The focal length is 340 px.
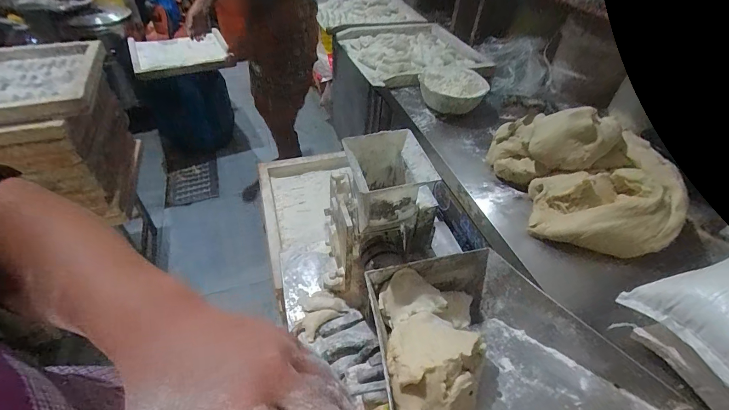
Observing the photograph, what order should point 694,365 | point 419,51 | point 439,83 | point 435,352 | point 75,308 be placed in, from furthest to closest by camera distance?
1. point 419,51
2. point 439,83
3. point 694,365
4. point 435,352
5. point 75,308

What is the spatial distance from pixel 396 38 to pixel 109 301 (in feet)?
5.09

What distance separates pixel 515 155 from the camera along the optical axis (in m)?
0.80

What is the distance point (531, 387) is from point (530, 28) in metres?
1.18

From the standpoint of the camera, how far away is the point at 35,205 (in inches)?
9.86

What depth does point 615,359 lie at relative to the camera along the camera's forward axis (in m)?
0.38

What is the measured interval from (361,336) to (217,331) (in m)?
0.51

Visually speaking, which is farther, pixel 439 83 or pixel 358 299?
pixel 439 83

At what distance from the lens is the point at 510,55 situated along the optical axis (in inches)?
49.65

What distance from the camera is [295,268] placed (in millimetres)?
790

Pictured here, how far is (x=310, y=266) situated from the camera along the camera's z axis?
0.78 metres

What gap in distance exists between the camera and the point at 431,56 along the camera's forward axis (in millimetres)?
1416

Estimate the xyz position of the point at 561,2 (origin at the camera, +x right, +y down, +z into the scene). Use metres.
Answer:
(0.582, -0.597, 1.009)

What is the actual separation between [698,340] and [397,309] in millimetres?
396

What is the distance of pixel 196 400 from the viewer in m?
0.16

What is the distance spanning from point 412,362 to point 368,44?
1468 mm

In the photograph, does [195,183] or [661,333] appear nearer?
[661,333]

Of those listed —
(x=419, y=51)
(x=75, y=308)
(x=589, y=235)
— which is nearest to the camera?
(x=75, y=308)

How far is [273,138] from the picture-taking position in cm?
230.8

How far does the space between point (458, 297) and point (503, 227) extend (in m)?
0.26

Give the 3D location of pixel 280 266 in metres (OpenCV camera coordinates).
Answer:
(-0.200, 0.146, 0.812)

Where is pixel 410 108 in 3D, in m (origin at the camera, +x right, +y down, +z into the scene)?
(0.147, -0.306, 1.087)

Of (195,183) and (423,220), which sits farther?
(195,183)
